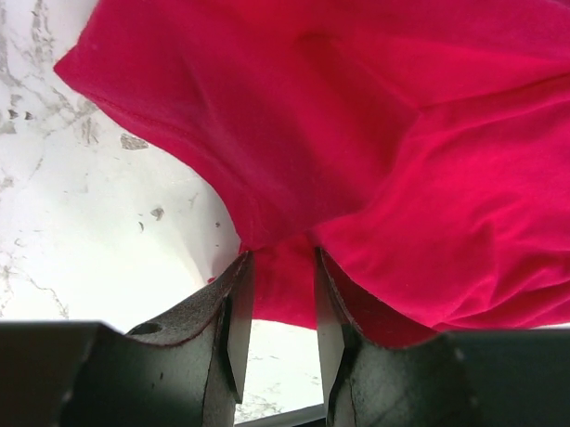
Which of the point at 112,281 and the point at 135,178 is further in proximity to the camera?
the point at 112,281

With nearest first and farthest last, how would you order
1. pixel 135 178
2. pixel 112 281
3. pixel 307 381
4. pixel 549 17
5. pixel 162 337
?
pixel 162 337, pixel 549 17, pixel 135 178, pixel 112 281, pixel 307 381

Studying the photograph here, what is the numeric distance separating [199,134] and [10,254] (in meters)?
0.113

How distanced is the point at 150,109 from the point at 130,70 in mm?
14

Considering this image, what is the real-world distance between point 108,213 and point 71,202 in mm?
15

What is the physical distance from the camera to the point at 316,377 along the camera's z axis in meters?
0.242

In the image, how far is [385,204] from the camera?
0.552 feet

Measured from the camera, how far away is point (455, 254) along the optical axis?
181 millimetres

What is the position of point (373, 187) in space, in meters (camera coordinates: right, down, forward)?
(0.032, -0.009, 0.130)

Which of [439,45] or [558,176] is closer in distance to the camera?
[439,45]

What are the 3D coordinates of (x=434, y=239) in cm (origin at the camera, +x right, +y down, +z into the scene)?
(7.5, 1.3, 18.1)

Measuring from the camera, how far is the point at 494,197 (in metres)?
0.175

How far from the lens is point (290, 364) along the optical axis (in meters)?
0.231

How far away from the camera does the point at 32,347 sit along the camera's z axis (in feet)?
0.107

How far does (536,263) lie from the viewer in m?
0.190

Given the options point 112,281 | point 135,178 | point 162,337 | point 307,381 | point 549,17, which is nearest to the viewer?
point 162,337

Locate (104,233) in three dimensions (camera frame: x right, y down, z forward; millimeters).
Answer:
(-83, 9, 167)

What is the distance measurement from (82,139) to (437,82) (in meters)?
0.143

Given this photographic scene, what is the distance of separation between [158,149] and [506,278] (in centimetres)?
18.5

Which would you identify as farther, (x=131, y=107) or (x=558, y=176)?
(x=558, y=176)

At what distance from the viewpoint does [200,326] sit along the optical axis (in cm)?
7.5

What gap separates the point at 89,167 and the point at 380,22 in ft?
0.418

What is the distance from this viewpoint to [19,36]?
0.123m
